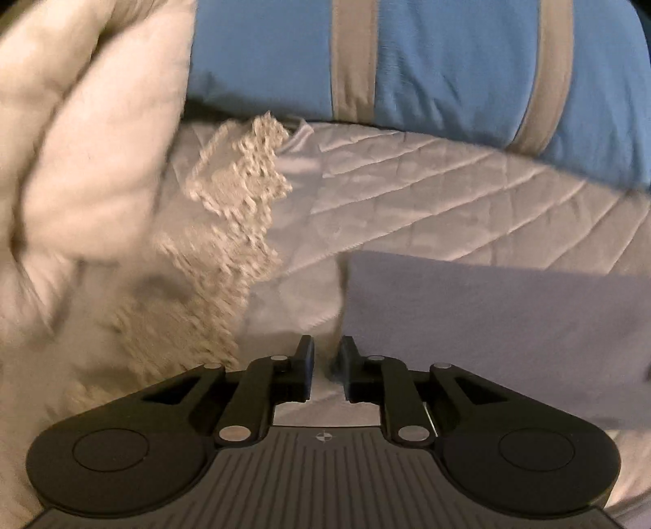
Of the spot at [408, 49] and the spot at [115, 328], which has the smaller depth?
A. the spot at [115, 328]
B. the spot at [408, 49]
A
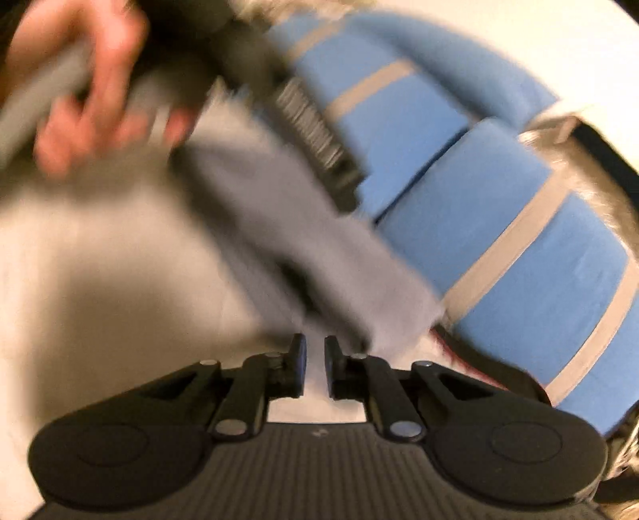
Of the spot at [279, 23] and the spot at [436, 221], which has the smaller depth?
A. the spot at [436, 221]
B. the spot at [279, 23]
A
